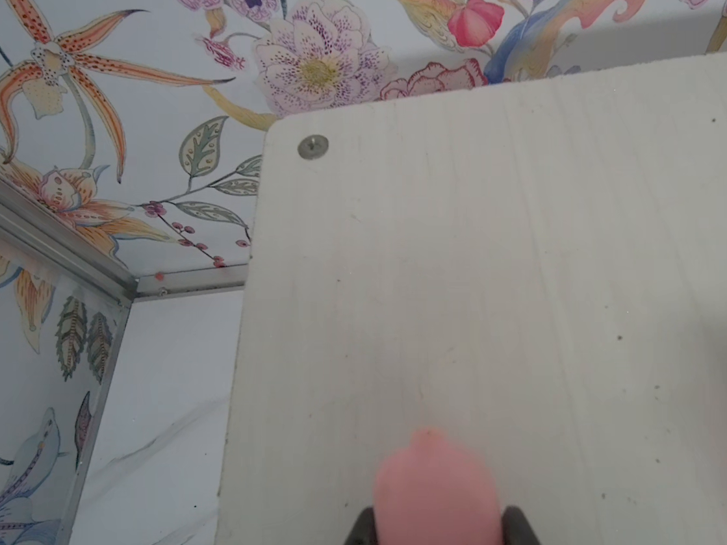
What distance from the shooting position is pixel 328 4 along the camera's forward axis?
0.348 metres

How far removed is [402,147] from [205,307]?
480 millimetres

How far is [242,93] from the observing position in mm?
417

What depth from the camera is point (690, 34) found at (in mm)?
340

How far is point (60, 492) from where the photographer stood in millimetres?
565

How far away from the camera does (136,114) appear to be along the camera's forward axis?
0.441 metres

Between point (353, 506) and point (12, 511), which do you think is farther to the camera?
point (12, 511)

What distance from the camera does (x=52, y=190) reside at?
1.720 ft

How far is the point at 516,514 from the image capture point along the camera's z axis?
8.4cm

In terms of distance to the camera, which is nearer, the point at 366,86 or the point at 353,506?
the point at 353,506

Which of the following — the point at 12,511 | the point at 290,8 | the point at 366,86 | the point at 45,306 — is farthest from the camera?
the point at 45,306

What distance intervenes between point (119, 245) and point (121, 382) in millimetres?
156

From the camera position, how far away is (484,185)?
0.492 feet

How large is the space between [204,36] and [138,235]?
288mm

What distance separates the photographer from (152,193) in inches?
20.72

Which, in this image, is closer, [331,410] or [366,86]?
[331,410]

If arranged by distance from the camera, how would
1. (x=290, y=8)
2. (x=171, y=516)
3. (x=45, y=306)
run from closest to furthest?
(x=290, y=8), (x=171, y=516), (x=45, y=306)

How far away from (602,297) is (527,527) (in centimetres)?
6.9

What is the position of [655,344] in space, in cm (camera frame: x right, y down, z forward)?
(8.2, 1.9, 11.0)

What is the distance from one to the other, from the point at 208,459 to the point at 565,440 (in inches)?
18.45

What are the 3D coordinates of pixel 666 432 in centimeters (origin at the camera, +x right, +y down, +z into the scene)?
(7.8, 3.9, 9.9)

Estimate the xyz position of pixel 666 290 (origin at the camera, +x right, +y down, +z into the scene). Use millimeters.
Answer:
(90, 5, 116)

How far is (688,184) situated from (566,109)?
52mm
